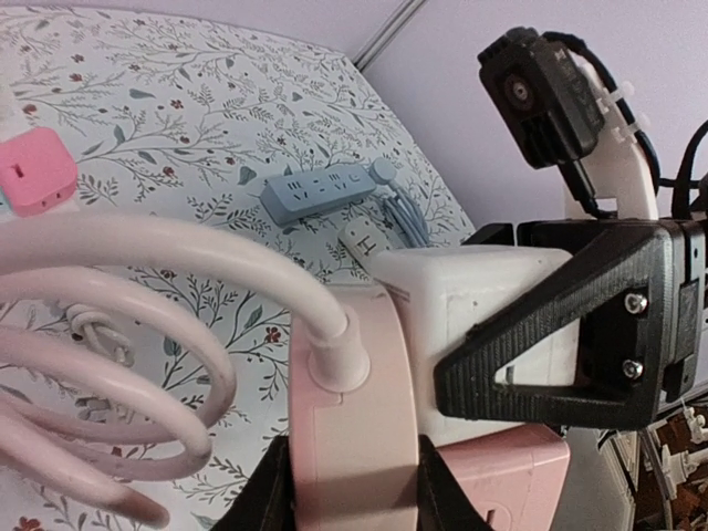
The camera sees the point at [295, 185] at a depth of 39.3 centimeters.
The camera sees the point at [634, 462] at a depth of 72.2 centimeters.
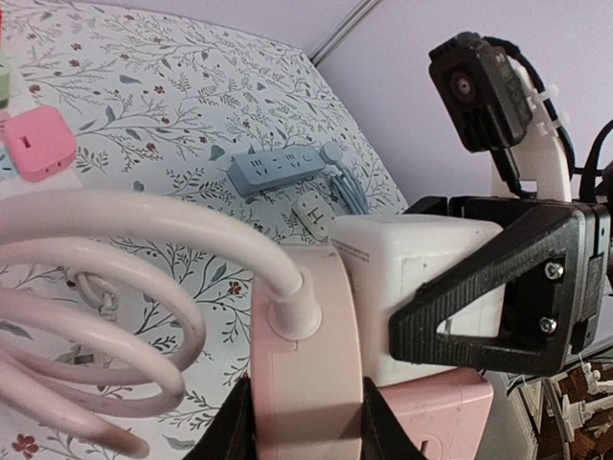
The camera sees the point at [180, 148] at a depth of 36.9 centimeters.
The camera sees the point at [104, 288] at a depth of 23.3 centimeters.
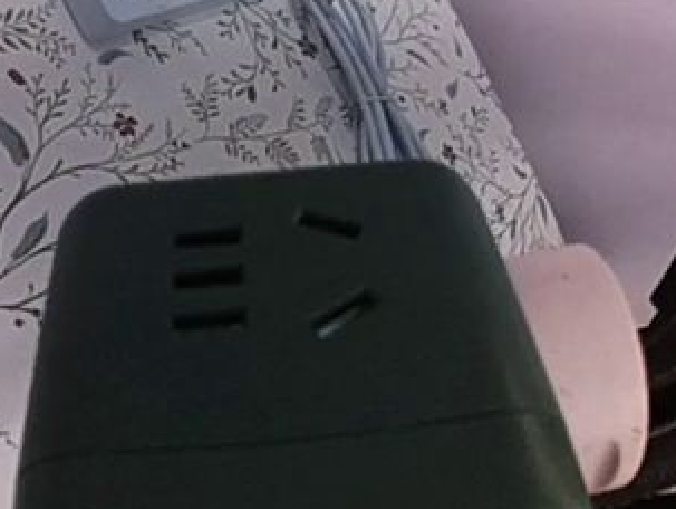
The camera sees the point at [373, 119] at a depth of 50.6 centimeters.
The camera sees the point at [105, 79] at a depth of 36.5 centimeters.
